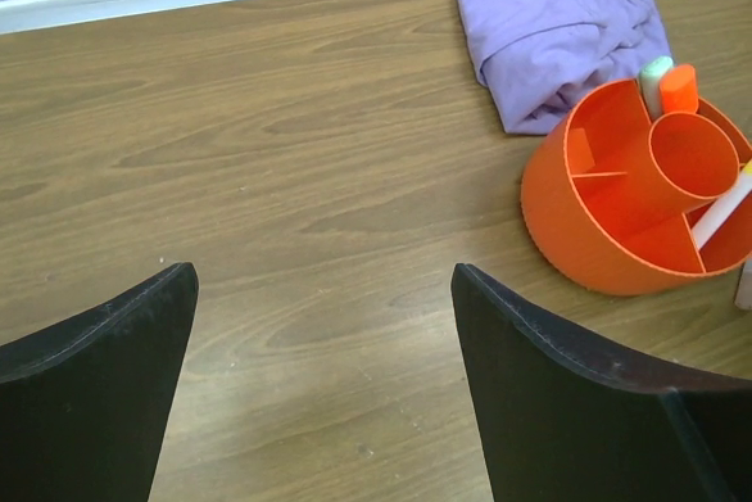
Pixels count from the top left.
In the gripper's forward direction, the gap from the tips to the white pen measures one hundred forty-five millimetres.
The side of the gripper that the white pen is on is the right.
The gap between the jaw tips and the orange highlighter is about three hundred seven millimetres.
